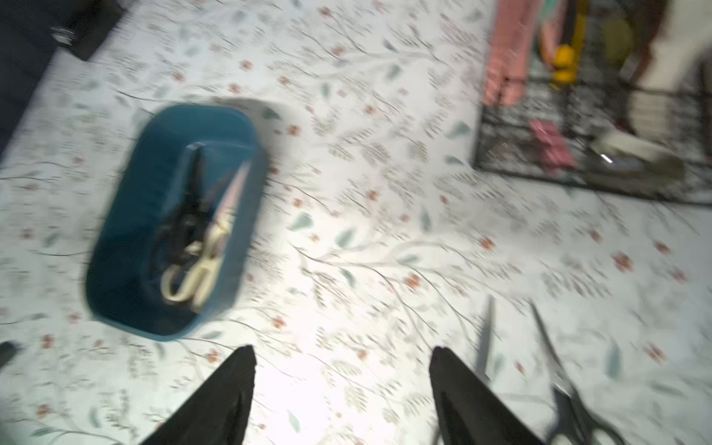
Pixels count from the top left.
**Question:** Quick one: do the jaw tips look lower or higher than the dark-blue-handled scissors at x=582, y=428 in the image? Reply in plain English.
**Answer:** The jaw tips are higher in the image.

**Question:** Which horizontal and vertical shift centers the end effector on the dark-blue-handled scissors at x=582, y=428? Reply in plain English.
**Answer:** Pointing the fingers straight at the dark-blue-handled scissors at x=582, y=428 calls for a shift of 21 cm to the right and 17 cm down.

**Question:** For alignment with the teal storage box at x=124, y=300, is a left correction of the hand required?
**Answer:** Yes.

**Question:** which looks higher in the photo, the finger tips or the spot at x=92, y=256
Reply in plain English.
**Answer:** In the photo, the spot at x=92, y=256 appears higher than the finger tips.

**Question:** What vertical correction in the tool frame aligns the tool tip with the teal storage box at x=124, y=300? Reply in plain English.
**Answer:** For the arm to point straight at the teal storage box at x=124, y=300, its up/down shift in the gripper's own frame is 13 cm down.

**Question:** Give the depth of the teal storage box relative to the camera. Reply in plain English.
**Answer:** From the viewpoint of this photo, the teal storage box is 30 cm away.

